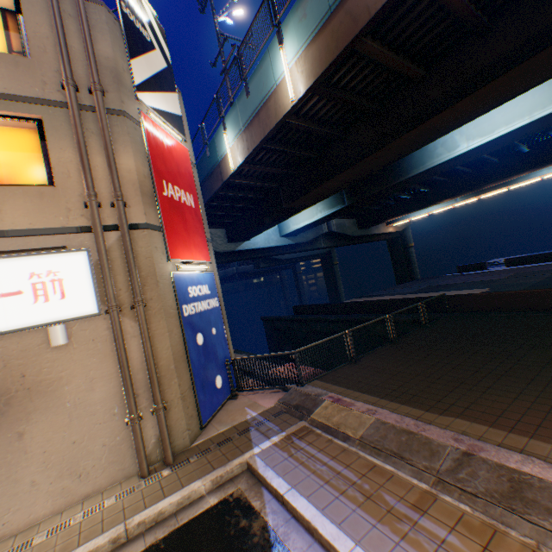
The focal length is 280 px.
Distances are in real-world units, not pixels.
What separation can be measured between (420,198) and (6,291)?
28.9 m

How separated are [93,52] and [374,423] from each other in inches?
427

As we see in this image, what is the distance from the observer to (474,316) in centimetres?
1287

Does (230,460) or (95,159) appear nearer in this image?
(230,460)

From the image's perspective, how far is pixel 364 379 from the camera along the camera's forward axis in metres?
8.41

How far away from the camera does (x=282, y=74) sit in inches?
372

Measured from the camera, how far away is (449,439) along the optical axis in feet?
16.3

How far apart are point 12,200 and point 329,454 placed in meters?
8.42

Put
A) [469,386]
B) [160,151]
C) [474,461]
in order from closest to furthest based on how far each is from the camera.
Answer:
[474,461]
[469,386]
[160,151]

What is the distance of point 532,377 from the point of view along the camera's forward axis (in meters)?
6.59

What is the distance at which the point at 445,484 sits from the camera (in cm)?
428

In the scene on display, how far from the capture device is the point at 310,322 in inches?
941

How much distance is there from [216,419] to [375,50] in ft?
37.3

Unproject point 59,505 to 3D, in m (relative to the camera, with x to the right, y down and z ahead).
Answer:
(-4.37, 4.65, 5.58)

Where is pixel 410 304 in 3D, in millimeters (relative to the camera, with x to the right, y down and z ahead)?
(7871, 1635, 16094)

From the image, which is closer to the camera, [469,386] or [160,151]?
[469,386]

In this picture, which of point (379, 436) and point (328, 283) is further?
point (328, 283)

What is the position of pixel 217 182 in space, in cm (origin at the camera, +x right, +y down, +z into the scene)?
(-320, -515, 1518)

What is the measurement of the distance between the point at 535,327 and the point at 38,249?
15.2 meters

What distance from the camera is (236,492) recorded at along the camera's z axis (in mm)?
5383

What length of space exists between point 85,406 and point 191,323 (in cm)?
304

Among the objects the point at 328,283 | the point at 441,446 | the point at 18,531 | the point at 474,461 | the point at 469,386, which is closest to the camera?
the point at 474,461

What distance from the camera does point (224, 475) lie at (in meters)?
5.73
